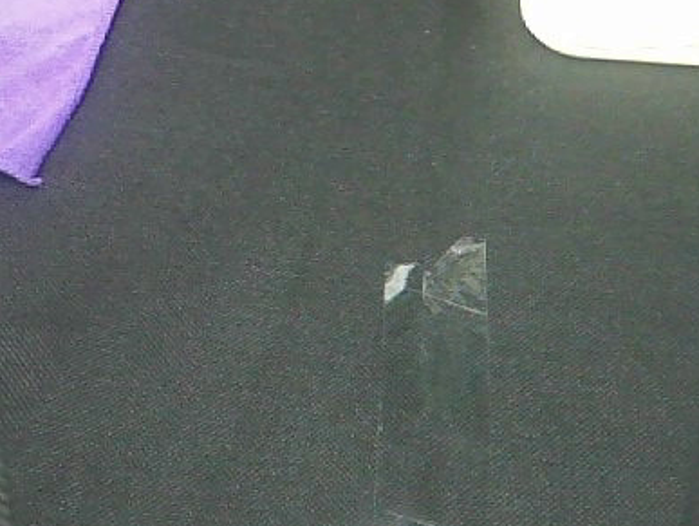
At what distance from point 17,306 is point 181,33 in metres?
0.171

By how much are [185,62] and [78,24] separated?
0.199 feet

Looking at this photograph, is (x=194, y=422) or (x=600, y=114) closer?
(x=194, y=422)

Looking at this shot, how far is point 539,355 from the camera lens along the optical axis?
0.376m

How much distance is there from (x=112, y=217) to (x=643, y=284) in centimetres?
23.5

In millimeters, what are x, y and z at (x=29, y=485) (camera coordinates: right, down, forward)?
(-117, 81, 335)

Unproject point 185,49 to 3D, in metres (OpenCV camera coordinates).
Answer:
(-0.084, -0.108, 0.458)

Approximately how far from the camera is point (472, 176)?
0.424 m

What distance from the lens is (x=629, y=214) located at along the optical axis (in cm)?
41.8

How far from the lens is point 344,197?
41.3 cm

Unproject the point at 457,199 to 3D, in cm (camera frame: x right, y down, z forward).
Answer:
(5.0, -2.9, 41.6)

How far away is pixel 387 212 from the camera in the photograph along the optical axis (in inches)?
16.15

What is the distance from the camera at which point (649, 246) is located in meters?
0.409

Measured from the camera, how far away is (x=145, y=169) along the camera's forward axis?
416mm

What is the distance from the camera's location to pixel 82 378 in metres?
0.358

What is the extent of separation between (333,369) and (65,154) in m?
0.164

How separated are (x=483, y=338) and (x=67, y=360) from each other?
0.554 feet

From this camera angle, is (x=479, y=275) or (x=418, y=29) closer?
(x=479, y=275)

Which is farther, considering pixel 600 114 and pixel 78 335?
pixel 600 114

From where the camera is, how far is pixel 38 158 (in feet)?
1.363

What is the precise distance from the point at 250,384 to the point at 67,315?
0.082m
